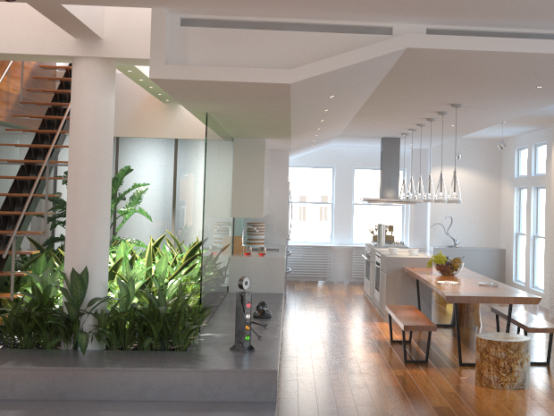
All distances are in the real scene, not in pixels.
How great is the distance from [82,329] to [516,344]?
346 cm

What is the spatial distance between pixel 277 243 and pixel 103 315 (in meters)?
6.44

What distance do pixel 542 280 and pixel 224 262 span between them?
5.49 m

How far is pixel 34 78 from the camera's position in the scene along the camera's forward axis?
30.4ft

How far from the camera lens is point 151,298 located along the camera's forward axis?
20.4ft

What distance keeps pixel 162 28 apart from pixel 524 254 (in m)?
9.60

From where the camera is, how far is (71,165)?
6.19m

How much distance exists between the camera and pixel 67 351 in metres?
6.08

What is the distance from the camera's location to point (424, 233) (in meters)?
14.8

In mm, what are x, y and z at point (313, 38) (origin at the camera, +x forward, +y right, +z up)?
(5096, 234, 1101)

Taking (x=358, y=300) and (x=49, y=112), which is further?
(x=358, y=300)

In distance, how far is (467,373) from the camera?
714 centimetres

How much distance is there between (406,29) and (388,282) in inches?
213

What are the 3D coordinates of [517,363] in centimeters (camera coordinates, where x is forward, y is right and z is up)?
(653, 201, -130)

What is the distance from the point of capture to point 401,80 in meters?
6.36

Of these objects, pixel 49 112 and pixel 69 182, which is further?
pixel 49 112

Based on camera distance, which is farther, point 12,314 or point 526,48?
point 12,314

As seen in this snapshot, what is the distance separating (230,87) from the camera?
17.2 feet

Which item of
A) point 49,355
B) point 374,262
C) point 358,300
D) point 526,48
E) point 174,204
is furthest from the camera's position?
point 358,300

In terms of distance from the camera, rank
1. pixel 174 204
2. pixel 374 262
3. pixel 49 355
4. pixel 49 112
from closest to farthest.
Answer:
pixel 49 355 < pixel 49 112 < pixel 174 204 < pixel 374 262

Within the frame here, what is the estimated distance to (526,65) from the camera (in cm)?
542

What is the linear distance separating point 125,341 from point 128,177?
4.62 m

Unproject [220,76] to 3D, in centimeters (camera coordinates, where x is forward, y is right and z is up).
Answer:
(498, -35, 82)
